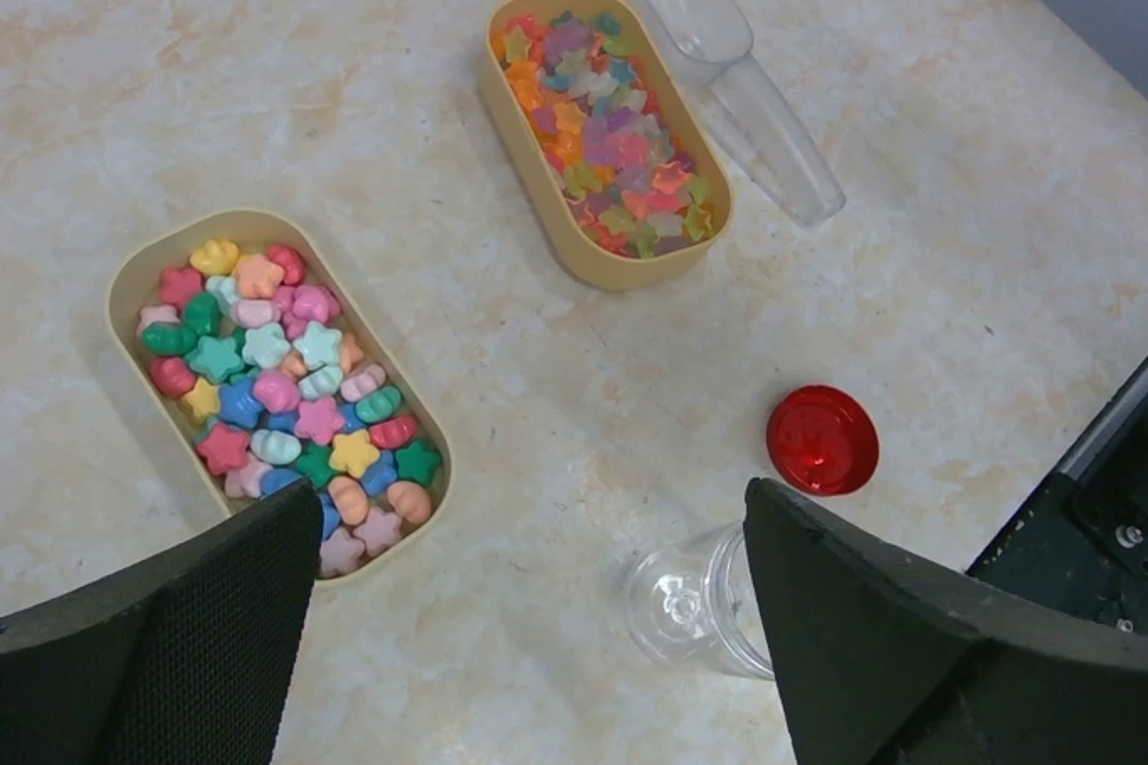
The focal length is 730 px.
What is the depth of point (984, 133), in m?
0.528
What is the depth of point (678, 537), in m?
0.391
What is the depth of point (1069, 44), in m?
0.577
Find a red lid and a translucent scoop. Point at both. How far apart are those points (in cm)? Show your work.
Red lid: pixel (821, 424), depth ≈ 42.3 cm
Translucent scoop: pixel (701, 32), depth ≈ 50.9 cm
Difference across the image ≈ 27.8 cm
Depth difference = 50.9 - 42.3 = 8.6 cm
Total distance = √(difference across the image² + depth difference²) = √(27.8² + 8.6²) = 29.1 cm
